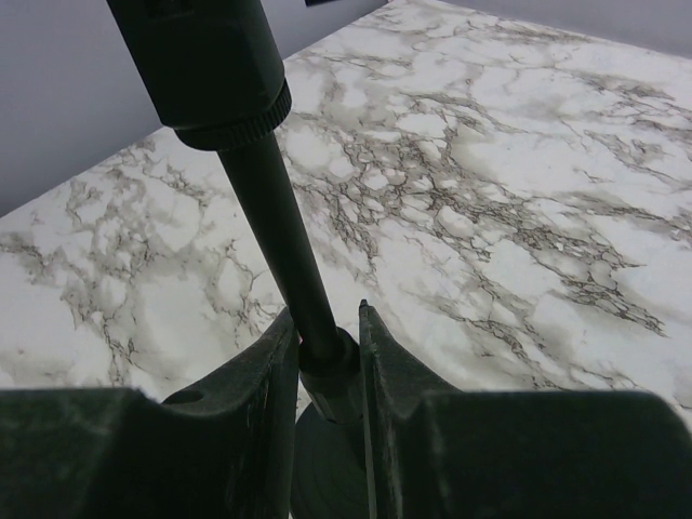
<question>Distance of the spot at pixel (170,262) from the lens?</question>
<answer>I'd say 15.2 inches.</answer>
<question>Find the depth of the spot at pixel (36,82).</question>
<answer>The camera is 18.3 inches from the spot at pixel (36,82).</answer>
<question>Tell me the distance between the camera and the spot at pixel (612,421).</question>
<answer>It's about 1.3 inches away.</answer>
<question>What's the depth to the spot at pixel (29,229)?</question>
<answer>17.7 inches or so.</answer>
